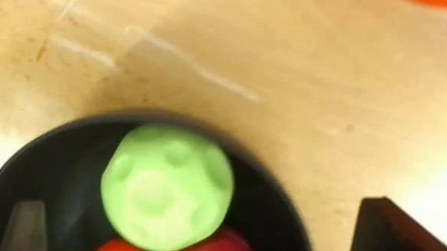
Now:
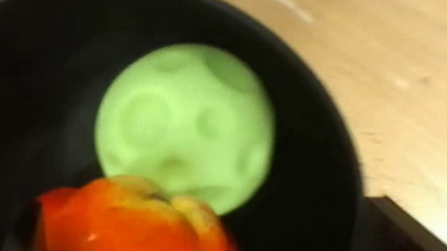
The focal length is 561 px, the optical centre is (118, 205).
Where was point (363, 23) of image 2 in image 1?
[296, 95]
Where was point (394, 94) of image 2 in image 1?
[329, 141]
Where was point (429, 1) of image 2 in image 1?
[339, 75]
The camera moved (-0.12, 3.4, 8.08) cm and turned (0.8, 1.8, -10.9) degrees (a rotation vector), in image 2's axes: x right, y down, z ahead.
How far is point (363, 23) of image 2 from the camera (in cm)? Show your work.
Match in image 1: (296, 95)
Lens distortion: small
Without the rotation = (296, 95) rotated by (-0.8, -1.8, 10.9) degrees = (293, 138)
Disparity in y = 138 - 23 = 115 px
Pixels from centre = 138 - 205 = -67 px
Depth = (focal length * move down - pixels from centre * move ahead) / disparity = (561 * 3.4 - (-67) * 8.08) / 115 = (1907.4 - (-541.36)) / 115 = 2448.76 / 115 = 21.3 cm
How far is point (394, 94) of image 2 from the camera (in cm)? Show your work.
Match in image 1: (329, 141)
Lens distortion: small
Without the rotation = (329, 141) rotated by (-0.8, -1.8, 10.9) degrees = (316, 188)
Disparity in y = 188 - 94 = 94 px
Pixels from centre = 188 - 205 = -17 px
Depth = (focal length * move down - pixels from centre * move ahead) / disparity = (561 * 3.4 - (-17) * 8.08) / 94 = (1907.4 - (-137.36)) / 94 = 2044.76 / 94 = 21.8 cm
